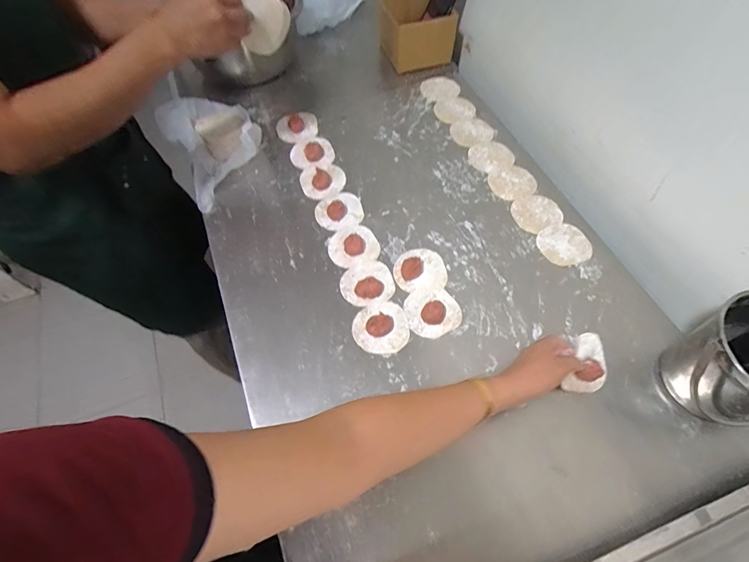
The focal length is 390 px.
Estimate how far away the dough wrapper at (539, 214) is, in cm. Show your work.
Endpoints: (516, 223), (556, 203)
Physical span ≈ 7.9 cm
Span in the image = √((556 - 516)² + (223 - 203)²) = 45 px
Distance = focal length × physical span / span in the image = 390 × 7.9 / 45 = 68.5 cm
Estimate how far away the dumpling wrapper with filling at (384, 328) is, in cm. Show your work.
Endpoints: (351, 329), (409, 329)
Physical span ≈ 8.5 cm
Span in the image = 409 - 351 = 58 px
Distance = focal length × physical span / span in the image = 390 × 8.5 / 58 = 57.2 cm
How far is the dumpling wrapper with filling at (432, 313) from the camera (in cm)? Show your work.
Endpoints: (405, 313), (462, 313)
Physical span ≈ 8.5 cm
Span in the image = 462 - 405 = 57 px
Distance = focal length × physical span / span in the image = 390 × 8.5 / 57 = 58.2 cm
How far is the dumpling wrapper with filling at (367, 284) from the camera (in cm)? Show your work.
Endpoints: (340, 291), (392, 277)
Physical span ≈ 8.6 cm
Span in the image = √((392 - 340)² + (291 - 277)²) = 54 px
Distance = focal length × physical span / span in the image = 390 × 8.6 / 54 = 62.1 cm
